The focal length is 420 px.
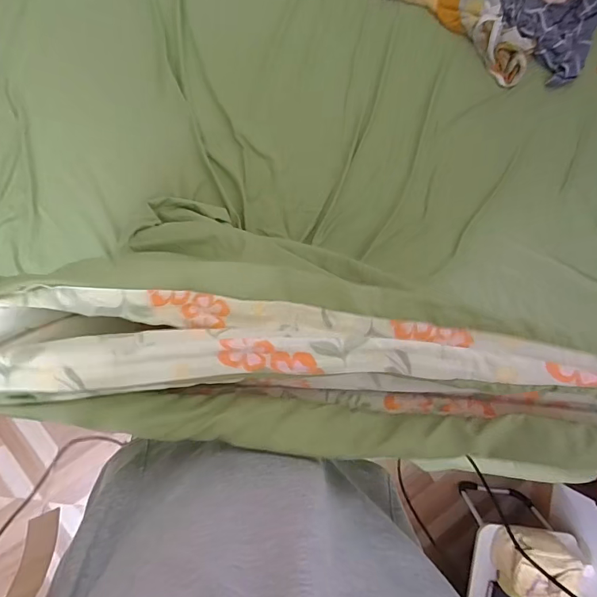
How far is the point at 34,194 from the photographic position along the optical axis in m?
0.977

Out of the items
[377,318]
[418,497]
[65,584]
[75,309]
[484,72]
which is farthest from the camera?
[418,497]

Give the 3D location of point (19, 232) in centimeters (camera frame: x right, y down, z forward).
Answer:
(-64.5, -15.2, 97.0)

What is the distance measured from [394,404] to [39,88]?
1.080 m

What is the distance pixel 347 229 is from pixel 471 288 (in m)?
0.458

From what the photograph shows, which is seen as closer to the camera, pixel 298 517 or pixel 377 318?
pixel 298 517

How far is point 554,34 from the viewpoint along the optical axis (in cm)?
129.1

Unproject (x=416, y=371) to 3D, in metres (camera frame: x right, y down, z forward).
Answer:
(0.112, 0.070, 0.395)

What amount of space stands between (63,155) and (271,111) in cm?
52.4

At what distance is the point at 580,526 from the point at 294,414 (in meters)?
1.781

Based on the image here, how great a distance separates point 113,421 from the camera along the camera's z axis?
0.422 m

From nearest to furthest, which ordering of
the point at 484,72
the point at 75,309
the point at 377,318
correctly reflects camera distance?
1. the point at 75,309
2. the point at 377,318
3. the point at 484,72

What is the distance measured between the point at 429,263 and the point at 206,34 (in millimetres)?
874

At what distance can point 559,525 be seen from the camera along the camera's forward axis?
1754mm

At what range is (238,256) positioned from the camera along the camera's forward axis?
94.9 cm

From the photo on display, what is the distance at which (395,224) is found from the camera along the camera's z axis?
117.6 cm

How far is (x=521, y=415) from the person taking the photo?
1.303 ft

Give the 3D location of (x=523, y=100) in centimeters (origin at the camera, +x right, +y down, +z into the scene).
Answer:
(72.2, -63.3, 132.1)

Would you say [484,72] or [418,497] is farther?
[418,497]

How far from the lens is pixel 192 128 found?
1054 mm

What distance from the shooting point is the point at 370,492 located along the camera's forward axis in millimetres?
575

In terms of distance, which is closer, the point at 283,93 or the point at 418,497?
the point at 283,93

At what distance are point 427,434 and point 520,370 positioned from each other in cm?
10.7
